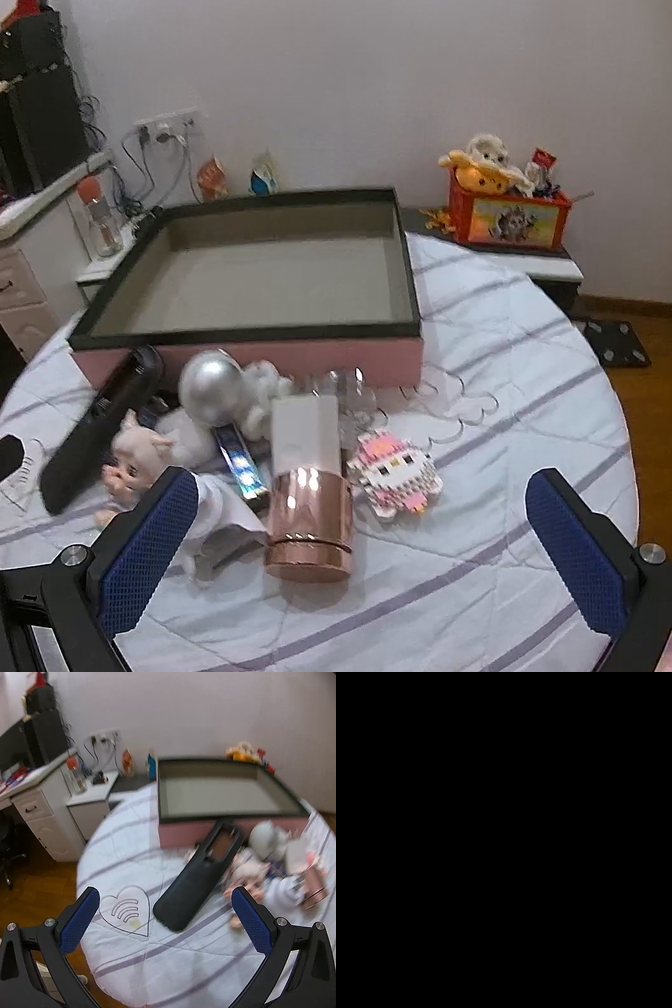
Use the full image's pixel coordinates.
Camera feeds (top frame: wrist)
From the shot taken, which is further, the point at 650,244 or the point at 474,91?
the point at 650,244

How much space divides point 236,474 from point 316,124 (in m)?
1.11

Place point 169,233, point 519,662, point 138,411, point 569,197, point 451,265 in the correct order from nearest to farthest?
point 519,662
point 138,411
point 451,265
point 169,233
point 569,197

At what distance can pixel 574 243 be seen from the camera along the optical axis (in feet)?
4.04

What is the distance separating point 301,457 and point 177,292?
25.3cm

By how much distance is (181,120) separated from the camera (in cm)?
105.5

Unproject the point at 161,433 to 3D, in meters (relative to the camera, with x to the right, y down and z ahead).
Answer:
(-0.122, 0.066, 0.249)

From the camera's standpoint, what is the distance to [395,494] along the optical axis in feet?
0.65

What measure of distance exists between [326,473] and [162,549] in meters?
0.12

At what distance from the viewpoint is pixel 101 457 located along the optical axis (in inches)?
9.02

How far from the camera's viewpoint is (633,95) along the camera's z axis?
0.82 meters

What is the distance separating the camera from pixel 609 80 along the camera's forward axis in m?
0.81

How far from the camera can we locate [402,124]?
104.6cm

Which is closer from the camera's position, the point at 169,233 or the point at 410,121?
the point at 169,233

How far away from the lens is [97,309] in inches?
12.21

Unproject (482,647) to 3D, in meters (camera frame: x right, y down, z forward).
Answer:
(0.073, 0.158, 0.143)

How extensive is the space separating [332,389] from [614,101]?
1332mm
